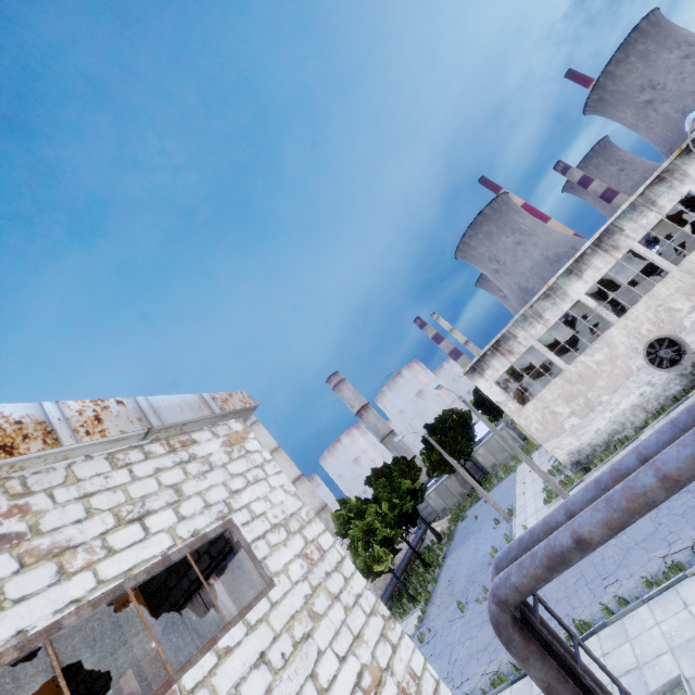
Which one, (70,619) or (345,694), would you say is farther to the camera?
(345,694)

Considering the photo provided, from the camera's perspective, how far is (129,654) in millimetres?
6762

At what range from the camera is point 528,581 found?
698 centimetres

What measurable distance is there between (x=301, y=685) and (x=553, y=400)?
24517mm

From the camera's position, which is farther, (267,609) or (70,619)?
(267,609)

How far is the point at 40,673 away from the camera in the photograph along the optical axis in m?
8.77

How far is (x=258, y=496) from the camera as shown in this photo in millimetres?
5410

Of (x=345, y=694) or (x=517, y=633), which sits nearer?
(x=345, y=694)

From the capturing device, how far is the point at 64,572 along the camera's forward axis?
3.28 metres

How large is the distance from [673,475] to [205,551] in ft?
27.9

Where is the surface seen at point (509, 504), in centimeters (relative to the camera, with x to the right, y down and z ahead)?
(1389, 1343, 2973)

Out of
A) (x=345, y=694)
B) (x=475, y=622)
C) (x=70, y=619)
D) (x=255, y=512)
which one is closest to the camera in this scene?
(x=70, y=619)

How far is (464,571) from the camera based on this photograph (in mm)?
25812

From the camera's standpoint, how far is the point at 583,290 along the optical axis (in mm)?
22844

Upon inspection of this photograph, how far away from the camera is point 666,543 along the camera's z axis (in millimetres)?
12781

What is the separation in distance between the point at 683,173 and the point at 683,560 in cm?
2157

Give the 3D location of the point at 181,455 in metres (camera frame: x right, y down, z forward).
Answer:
(-2.43, 1.59, 5.11)

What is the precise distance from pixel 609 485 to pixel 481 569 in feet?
68.3

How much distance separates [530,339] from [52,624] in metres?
26.3

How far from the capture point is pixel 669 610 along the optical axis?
416 inches

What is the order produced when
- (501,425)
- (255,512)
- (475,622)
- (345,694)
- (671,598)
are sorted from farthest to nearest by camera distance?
(501,425)
(475,622)
(671,598)
(255,512)
(345,694)

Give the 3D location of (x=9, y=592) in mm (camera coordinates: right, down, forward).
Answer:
(-2875, 2081, 2953)

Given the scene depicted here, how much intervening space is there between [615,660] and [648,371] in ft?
55.5
